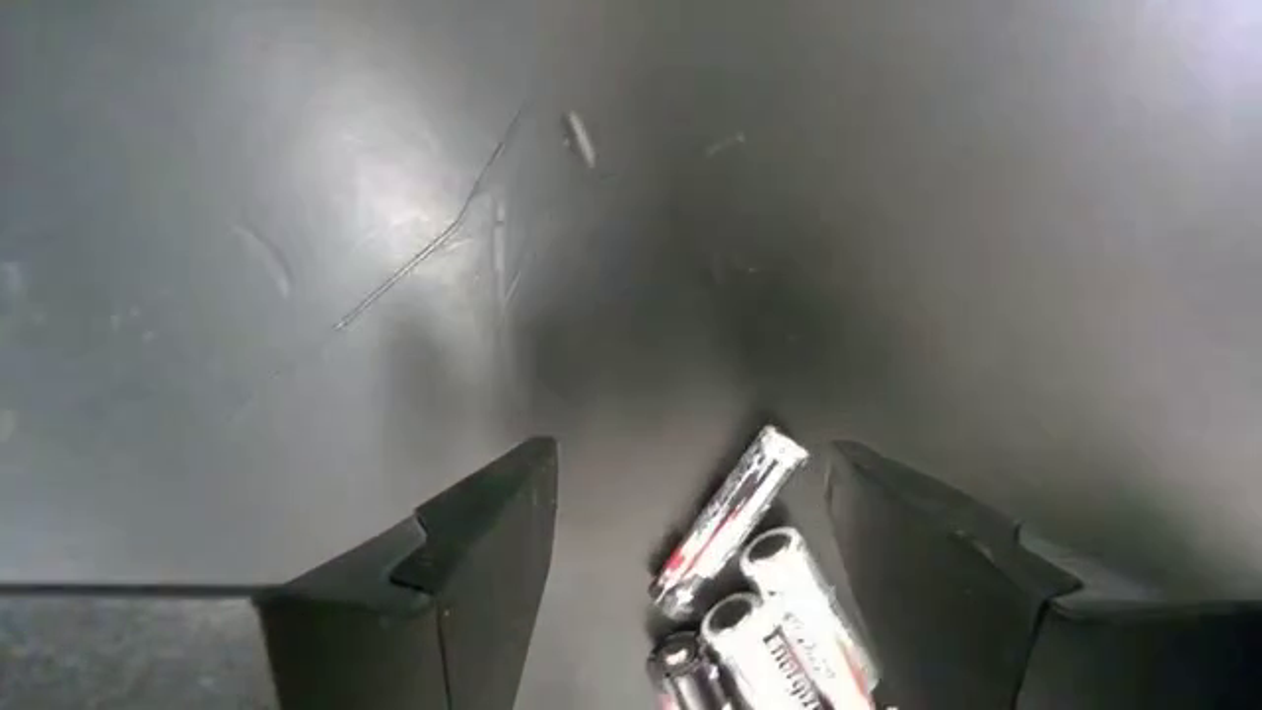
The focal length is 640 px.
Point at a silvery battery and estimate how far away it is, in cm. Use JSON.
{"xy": [773, 456], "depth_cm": 12.7}
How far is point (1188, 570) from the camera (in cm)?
14.8
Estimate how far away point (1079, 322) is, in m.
0.135
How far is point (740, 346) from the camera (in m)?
0.130
